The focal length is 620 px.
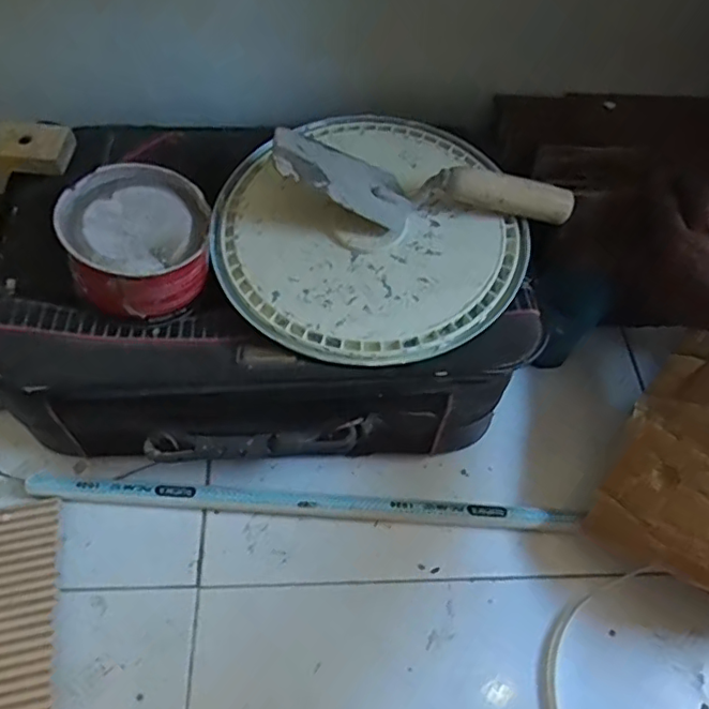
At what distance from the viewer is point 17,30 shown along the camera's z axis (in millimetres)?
850

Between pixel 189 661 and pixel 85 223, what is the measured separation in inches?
15.64

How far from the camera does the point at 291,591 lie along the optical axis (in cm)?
58.4

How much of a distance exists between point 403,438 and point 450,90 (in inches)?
15.43

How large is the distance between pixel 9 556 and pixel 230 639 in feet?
0.722

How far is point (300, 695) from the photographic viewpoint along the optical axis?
54.0cm

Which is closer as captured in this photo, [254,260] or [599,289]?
[254,260]

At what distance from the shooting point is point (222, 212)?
24.11 inches

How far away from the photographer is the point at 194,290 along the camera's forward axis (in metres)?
0.572

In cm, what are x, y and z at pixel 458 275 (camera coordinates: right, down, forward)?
(9.8, -7.4, 58.4)

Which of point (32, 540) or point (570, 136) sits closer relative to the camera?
point (32, 540)

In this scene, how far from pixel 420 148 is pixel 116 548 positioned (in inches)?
20.07

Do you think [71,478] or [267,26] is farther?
[267,26]

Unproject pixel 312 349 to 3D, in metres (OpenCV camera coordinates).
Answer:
(-0.037, -0.004, 0.545)

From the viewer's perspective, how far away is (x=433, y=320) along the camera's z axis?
559mm

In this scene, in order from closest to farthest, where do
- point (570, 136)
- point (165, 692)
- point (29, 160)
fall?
1. point (165, 692)
2. point (29, 160)
3. point (570, 136)

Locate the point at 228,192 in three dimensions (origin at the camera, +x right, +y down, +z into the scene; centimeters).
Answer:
(-12.8, -16.5, 63.3)

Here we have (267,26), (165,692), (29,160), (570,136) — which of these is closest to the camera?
(165,692)

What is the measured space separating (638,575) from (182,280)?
521 millimetres

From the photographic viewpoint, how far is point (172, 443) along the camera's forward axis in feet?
1.859

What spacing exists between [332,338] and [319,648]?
0.279m

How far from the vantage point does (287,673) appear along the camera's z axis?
548mm

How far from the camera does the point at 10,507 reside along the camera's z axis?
602 mm
